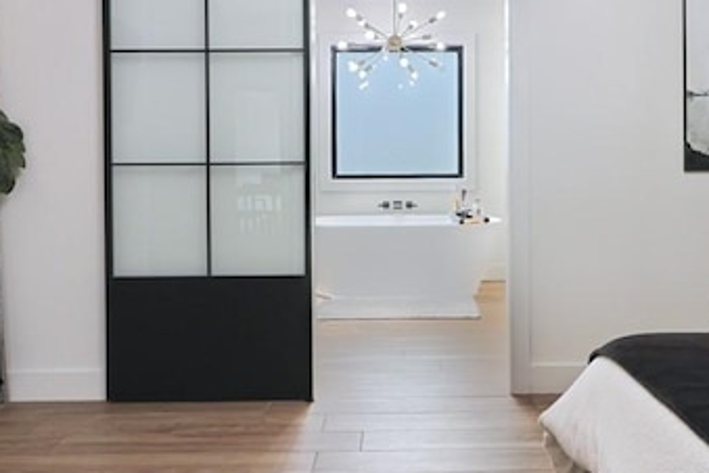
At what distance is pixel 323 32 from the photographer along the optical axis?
738 centimetres

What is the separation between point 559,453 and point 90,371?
2403 millimetres

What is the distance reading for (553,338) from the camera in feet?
13.5

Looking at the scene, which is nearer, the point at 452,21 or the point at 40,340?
the point at 40,340

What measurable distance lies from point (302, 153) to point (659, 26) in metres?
1.77

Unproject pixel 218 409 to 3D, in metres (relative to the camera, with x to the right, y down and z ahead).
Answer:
(-0.60, 0.76, 3.95)

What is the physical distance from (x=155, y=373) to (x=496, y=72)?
14.9ft

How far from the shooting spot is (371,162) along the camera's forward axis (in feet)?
25.1

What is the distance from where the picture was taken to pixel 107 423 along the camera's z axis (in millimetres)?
3767

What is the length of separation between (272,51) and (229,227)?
0.84 metres

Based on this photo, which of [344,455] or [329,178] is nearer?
[344,455]

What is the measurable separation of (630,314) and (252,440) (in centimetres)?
185

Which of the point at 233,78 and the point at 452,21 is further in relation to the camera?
the point at 452,21

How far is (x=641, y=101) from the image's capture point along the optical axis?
13.1 ft

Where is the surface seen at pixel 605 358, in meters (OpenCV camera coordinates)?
(0.70, 0.34, 2.42)

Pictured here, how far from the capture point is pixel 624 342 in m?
2.48

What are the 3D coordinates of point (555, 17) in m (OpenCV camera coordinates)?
(0.94, -1.02, 3.98)

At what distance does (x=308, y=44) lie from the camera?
399 centimetres

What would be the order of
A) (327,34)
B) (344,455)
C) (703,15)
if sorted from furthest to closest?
(327,34)
(703,15)
(344,455)

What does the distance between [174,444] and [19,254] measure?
127cm

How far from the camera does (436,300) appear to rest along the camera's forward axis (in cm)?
632

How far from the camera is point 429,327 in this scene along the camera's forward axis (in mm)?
5575

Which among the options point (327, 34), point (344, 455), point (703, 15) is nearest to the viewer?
point (344, 455)
